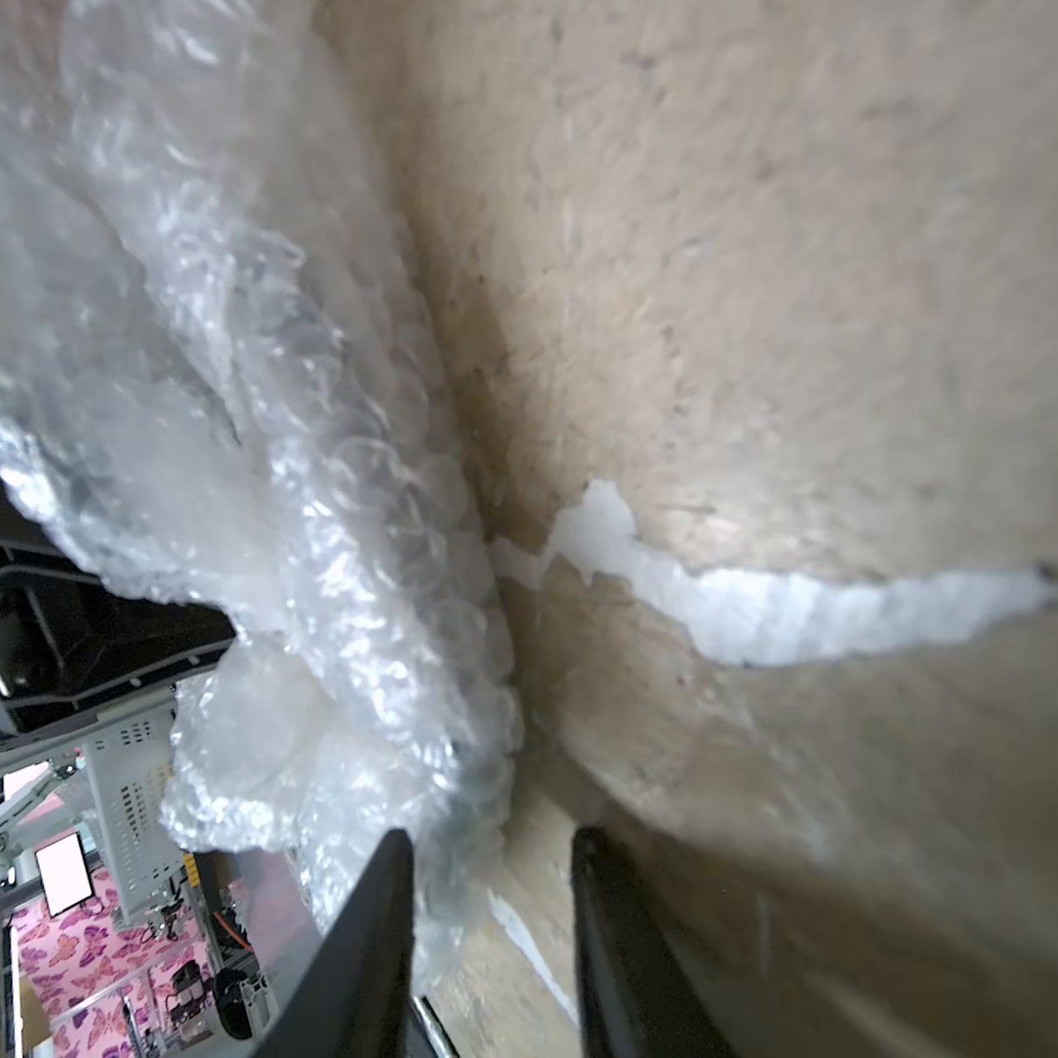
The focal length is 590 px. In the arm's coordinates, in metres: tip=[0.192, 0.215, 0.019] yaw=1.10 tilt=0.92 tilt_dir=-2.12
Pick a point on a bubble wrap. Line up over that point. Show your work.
Bubble wrap: at (171, 336)
Going straight down, the gripper lands at: (489, 866)
Gap right in the picture ≈ -0.037 m
Gap up in the picture ≈ 0.074 m
Picture right, in the arm's axes = (cos(yaw), sin(yaw)) = (cos(1.10), sin(1.10)) = (0.454, 0.891)
Picture up, in the arm's axes = (-sin(yaw), cos(yaw)) = (-0.891, 0.454)
Move = gap right × picture right + gap up × picture up = -0.037 × (0.454, 0.891) + 0.074 × (-0.891, 0.454) = (-0.083, 0.001) m
Goal = tip + move = (0.192, 0.215) + (-0.083, 0.001) = (0.109, 0.216) m
Length of the move = √((-0.083)² + 0.001²) = 0.083 m
Lined up already (within 0.02 m)? 0.083 ≥ 0.02, so no
